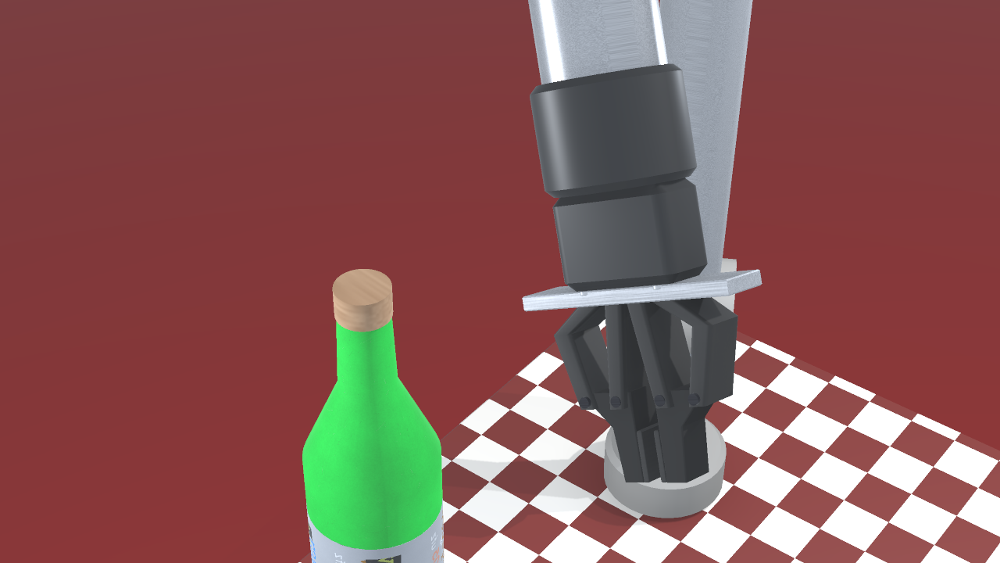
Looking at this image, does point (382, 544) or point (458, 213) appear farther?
point (458, 213)

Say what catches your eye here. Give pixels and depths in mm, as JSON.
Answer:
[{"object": "bottle", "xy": [371, 445], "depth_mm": 876}]

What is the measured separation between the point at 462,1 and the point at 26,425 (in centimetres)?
140.4

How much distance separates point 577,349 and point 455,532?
1.620 feet

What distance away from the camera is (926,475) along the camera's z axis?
45.91 inches

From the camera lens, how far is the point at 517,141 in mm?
3000

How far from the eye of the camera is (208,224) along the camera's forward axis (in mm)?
2797

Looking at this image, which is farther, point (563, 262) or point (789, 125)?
point (789, 125)

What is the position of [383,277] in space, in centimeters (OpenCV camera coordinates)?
(-5.9, -0.2, 84.9)

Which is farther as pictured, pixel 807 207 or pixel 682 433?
pixel 807 207

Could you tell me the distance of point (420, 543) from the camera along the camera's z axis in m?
0.919

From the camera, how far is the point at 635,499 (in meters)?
1.125

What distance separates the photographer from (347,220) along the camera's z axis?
2.806 m

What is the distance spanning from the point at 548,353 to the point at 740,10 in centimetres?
45.7

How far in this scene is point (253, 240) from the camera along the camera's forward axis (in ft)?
9.059

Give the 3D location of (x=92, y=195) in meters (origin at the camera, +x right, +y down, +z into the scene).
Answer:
(-0.697, -0.146, 2.860)

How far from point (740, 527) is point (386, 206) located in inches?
69.80

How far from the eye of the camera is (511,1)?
3408 mm
